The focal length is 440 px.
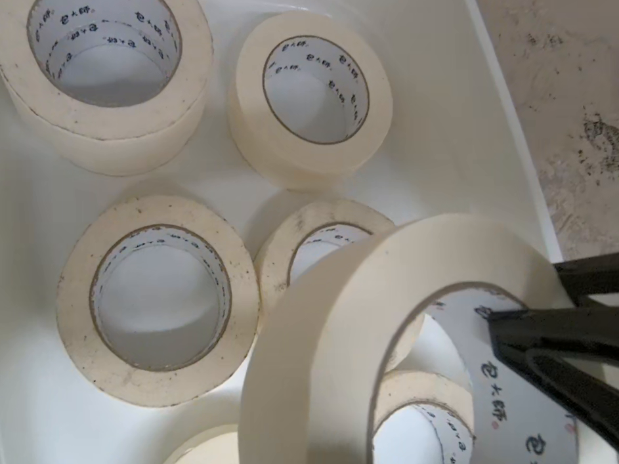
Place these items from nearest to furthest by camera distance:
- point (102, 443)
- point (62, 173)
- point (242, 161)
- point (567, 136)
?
1. point (102, 443)
2. point (62, 173)
3. point (242, 161)
4. point (567, 136)

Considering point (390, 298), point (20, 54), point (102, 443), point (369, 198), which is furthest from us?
point (369, 198)

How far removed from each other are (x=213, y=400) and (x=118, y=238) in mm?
112

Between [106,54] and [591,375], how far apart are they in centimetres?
32.9

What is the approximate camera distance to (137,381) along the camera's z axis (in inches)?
8.86

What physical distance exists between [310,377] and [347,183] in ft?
0.86

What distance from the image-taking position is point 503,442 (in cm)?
15.8

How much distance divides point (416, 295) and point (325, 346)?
0.099ft

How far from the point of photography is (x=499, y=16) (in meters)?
0.47

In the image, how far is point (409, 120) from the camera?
0.38 m

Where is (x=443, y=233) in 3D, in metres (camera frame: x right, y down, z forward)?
(0.035, 0.001, 0.125)

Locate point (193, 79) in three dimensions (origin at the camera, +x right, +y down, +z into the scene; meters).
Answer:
(-0.066, -0.079, 0.248)

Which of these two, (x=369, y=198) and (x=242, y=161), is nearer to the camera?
(x=242, y=161)

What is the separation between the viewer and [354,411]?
100 mm

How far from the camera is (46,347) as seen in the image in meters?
0.24

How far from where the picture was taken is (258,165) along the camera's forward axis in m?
0.32

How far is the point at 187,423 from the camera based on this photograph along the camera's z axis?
0.851 ft

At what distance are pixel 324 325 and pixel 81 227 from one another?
0.23 metres

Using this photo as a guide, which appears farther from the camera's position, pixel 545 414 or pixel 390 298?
pixel 545 414

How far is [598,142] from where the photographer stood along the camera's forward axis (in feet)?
1.54

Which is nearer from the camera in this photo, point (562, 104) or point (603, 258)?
point (603, 258)

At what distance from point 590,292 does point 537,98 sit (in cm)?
36.5

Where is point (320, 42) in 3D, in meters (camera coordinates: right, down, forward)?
(0.005, -0.128, 0.341)
